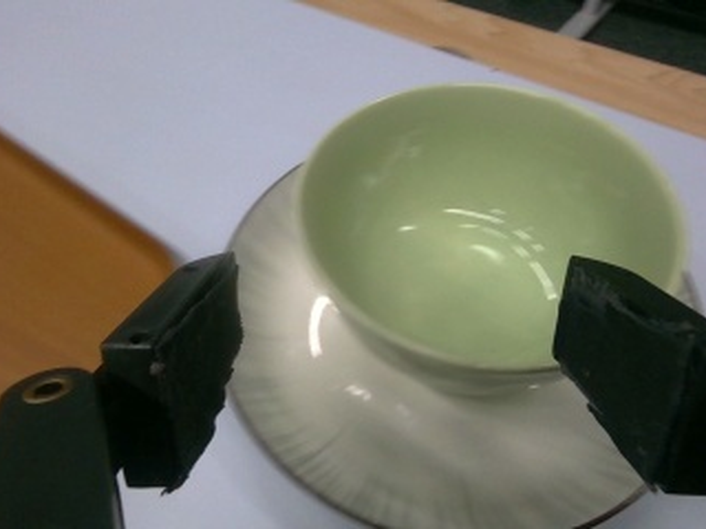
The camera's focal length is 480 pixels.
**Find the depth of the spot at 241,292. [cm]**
20.1 cm, roughly.

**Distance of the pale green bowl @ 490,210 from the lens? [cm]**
It's about 20.8 cm away.

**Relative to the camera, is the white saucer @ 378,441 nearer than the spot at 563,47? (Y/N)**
Y

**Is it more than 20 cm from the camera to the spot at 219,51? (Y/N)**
Y

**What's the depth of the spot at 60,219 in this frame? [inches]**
About 10.1 in.

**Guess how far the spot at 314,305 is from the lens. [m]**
I'd estimate 0.211 m.

